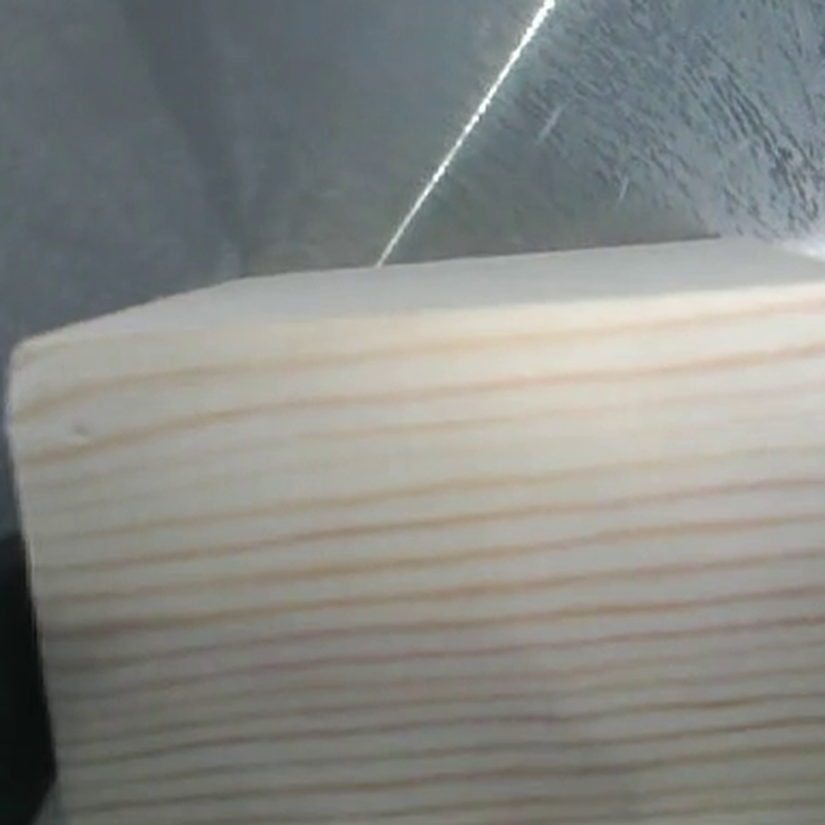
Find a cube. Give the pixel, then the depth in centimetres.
column 473, row 619, 8.9 cm
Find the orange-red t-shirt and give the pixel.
Not visible
